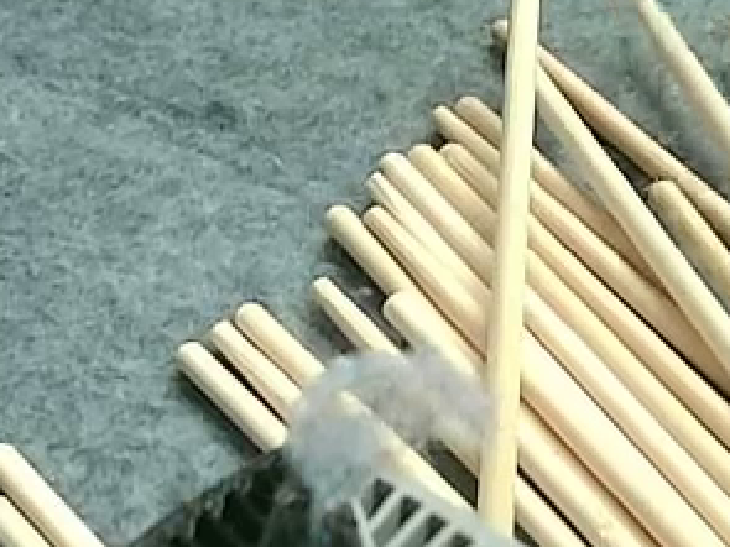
Relative to the camera, is point (157,142) nearer than point (622,357)? Return a boolean.
False
Of point (654,449) and point (570,75), which lies nearer to the camera?
Point (654,449).
How far is it from point (570,75) over to point (266,493)? (in centimetres)
~13.2cm.
For this image, is the camera closer to point (548,451) or not, when compared with point (266,493)? Return a boolean.
False
